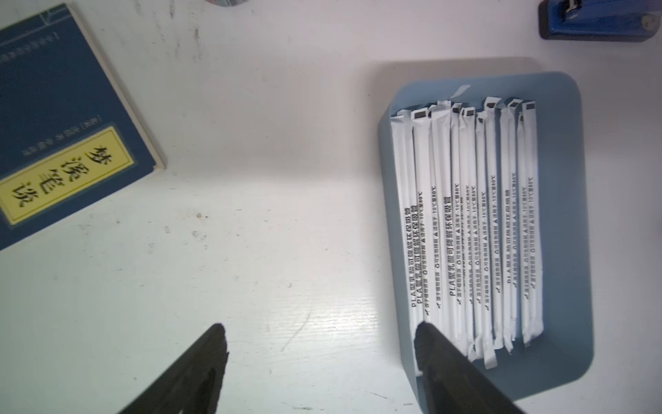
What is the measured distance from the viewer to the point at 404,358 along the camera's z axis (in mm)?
228

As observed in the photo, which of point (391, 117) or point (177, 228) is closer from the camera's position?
point (177, 228)

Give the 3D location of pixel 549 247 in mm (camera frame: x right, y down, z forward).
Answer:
(232, 42, 241)

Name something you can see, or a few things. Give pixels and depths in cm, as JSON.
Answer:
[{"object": "storage box", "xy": [562, 214], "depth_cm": 22.9}]

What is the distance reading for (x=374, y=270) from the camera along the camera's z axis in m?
0.226

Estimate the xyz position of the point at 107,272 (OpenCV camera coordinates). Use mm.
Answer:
(-179, 52, 188)

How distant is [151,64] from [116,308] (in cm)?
18.9

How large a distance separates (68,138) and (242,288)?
16.8cm

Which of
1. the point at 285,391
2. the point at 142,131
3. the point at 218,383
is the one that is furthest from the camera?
the point at 285,391

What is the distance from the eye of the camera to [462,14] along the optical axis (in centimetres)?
23.0

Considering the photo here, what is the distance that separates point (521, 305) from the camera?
0.820 feet

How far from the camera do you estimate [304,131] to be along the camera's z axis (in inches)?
8.26

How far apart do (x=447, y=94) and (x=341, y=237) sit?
0.154 meters

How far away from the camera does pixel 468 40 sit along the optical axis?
0.760 feet

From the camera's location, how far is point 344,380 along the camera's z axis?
8.84 inches

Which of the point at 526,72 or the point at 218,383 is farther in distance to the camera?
the point at 526,72

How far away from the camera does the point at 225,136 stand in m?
0.199

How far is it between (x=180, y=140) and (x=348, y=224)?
0.160 meters
